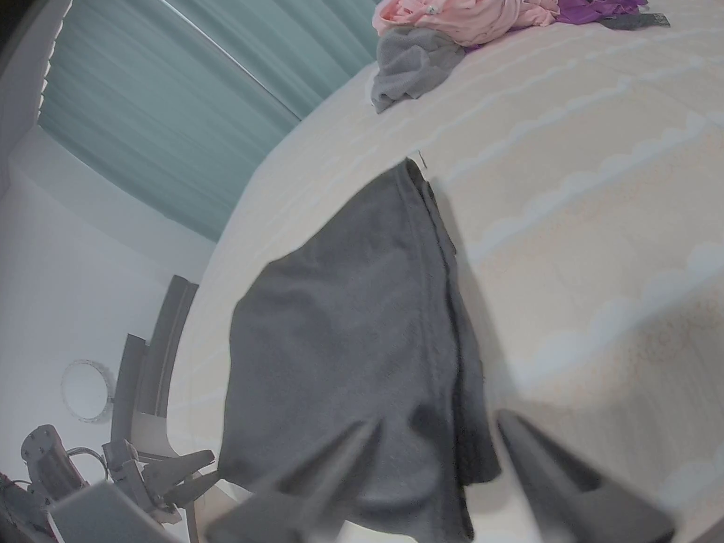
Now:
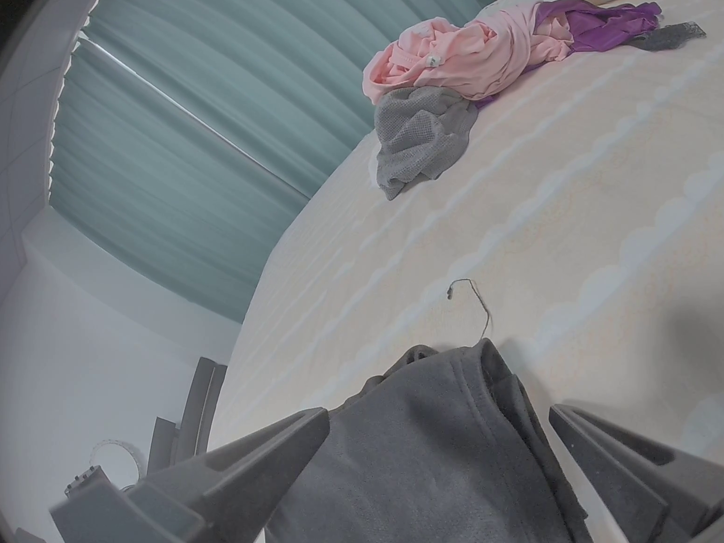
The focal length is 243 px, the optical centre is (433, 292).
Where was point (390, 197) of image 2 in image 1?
[379, 112]
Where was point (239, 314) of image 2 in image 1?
[219, 230]
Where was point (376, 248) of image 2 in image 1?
[360, 145]
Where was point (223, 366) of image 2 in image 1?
[195, 284]
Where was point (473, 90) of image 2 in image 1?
[463, 37]
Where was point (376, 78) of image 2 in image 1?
[385, 15]
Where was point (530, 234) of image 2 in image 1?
[463, 125]
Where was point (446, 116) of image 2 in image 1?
[435, 53]
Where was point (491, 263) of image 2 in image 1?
[435, 141]
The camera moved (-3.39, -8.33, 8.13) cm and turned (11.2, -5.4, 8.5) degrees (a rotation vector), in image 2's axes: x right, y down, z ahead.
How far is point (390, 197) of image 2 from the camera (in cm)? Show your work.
In image 1: (379, 112)
Lens distortion: too large to triangulate
Depth ~ 32.4 cm
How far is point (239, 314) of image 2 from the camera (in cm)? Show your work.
In image 1: (219, 230)
Lens distortion: too large to triangulate
Depth ~ 197.9 cm
